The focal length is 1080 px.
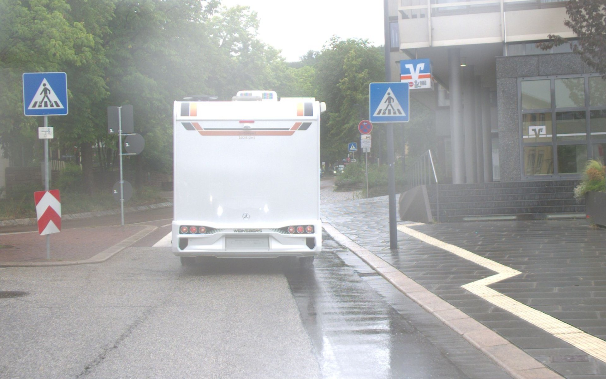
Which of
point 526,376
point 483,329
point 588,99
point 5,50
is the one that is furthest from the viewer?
point 588,99

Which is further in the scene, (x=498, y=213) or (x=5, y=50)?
(x=498, y=213)

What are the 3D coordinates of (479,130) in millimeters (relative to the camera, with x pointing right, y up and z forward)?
(7195, 2195, 43639)

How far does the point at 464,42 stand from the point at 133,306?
1054 inches

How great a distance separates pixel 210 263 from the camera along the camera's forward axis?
15755mm

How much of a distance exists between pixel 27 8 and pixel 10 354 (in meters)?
15.2

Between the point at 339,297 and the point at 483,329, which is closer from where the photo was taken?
the point at 483,329

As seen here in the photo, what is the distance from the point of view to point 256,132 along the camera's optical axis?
15.9 metres

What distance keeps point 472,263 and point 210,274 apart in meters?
4.07

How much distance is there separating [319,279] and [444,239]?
254 inches

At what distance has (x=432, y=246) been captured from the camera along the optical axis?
66.2 ft

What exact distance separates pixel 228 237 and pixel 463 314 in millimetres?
5253

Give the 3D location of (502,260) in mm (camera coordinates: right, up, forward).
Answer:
(3171, -1168, 17054)

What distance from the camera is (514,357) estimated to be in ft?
28.8

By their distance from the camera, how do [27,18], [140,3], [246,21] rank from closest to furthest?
[27,18] → [140,3] → [246,21]

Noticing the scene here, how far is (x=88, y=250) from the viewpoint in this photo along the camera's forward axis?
20880 millimetres

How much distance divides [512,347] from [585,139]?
2439 centimetres

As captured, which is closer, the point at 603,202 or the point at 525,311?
the point at 525,311

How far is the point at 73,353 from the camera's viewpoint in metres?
9.33

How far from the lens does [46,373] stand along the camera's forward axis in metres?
8.34

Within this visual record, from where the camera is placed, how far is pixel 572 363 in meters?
8.39

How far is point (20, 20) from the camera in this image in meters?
20.9

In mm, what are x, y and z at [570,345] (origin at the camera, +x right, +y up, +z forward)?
(2293, -1355, 9203)
